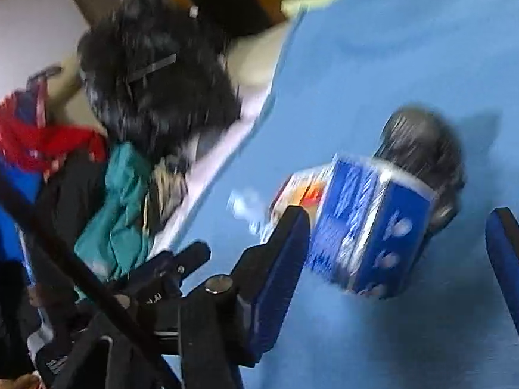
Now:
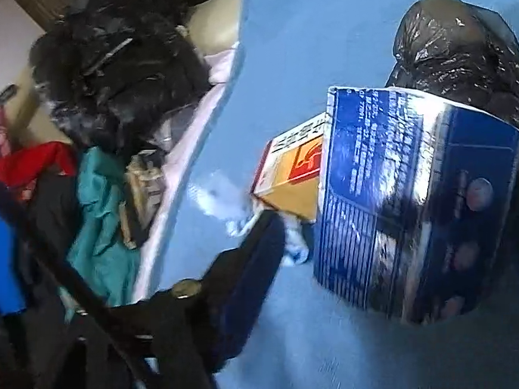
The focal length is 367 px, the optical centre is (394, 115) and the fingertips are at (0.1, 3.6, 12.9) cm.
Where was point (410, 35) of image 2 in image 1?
[392, 128]
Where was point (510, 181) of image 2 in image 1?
[421, 224]
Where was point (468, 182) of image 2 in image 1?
[398, 219]
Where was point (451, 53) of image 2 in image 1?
[413, 145]
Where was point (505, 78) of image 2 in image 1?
[441, 164]
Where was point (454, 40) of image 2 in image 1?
[417, 138]
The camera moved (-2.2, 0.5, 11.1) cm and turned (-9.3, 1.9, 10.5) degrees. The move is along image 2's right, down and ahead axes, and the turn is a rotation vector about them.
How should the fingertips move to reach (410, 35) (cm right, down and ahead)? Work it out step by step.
Same point in image 1: (392, 128)
Lens distortion: small
With the camera's turn undone = (392, 128) rotated by (9.3, -1.9, -10.5) degrees = (377, 70)
Shift in y = 70 - 35 = 35 px
Pixels from centre = 70 - 115 = -45 px
Depth = (focal length × move down - pixels from centre × move ahead) / shift = (367 × 0.5 - (-45) × 11.1) / 35 = (183.5 - (-499.5)) / 35 = 683 / 35 = 19.5 cm
Right of the camera = (x - centre x) × depth / focal length = (410 - 394) × 19.5 / 367 = 0.9 cm
Down from the camera = (y - centre y) × depth / focal length = (35 - 115) × 19.5 / 367 = -4.3 cm
Offset = (right, down, depth) - fingertips = (0.9, -4.3, 19.5) - (0.1, 3.6, 12.9) = (0.8, -7.9, 6.6) cm
Would closing now pinch that exact spot? no
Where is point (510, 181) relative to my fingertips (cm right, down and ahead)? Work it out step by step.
Same point in image 1: (421, 224)
Lens distortion: small
With the camera's turn undone = (421, 224) rotated by (9.3, -1.9, -10.5) degrees = (422, 156)
Shift in x = 422 - 510 = -88 px
Pixels from centre = 422 - 394 = 28 px
Depth = (focal length × move right - pixels from centre × move ahead) / shift = (367 × (-2.2) - 28 × 11.1) / (-88) = (-807.4 - 310.8) / (-88) = -1118.2 / (-88) = 12.7 cm
Right of the camera ≈ 4.2 cm
Down from the camera ≈ 2.4 cm
Offset = (right, down, depth) - fingertips = (4.2, 2.4, 12.7) - (0.1, 3.6, 12.9) = (4.1, -1.2, -0.2) cm
Would closing now pinch that exact spot? maybe
